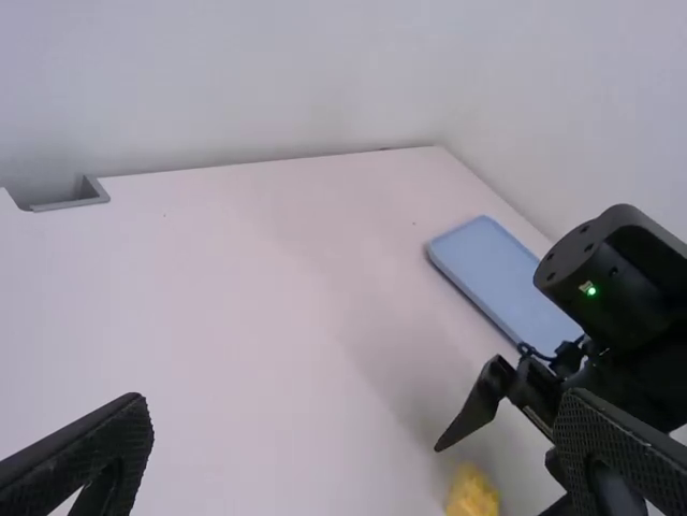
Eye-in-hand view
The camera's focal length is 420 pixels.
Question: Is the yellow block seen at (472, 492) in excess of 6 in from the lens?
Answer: yes

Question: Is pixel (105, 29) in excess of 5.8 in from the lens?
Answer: yes

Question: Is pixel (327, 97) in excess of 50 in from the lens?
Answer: no

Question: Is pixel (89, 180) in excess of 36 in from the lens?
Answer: no

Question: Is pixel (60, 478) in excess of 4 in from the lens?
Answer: no

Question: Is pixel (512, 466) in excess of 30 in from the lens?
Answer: no

